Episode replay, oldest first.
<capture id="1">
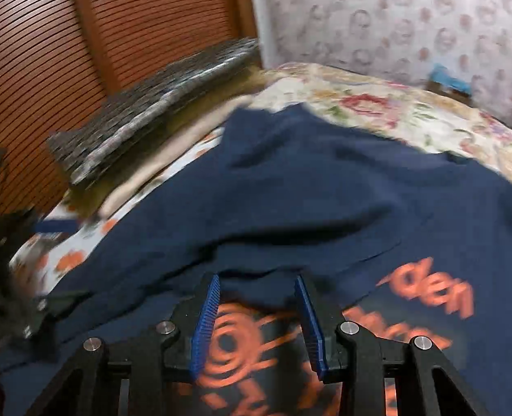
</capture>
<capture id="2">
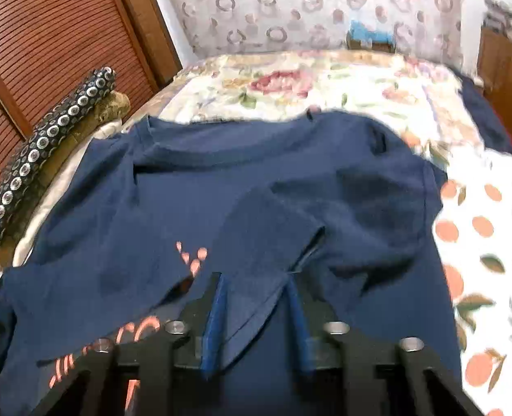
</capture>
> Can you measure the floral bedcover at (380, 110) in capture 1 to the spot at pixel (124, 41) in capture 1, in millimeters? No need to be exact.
958
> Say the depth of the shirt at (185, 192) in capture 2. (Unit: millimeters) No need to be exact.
172
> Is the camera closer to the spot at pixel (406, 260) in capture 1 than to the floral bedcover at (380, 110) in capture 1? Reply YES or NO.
YES.
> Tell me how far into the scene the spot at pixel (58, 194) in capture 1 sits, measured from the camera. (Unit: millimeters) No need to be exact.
634
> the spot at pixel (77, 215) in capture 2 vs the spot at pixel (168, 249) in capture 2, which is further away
spot at pixel (77, 215) in capture 2
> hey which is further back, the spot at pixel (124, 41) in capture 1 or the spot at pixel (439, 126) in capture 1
spot at pixel (439, 126) in capture 1
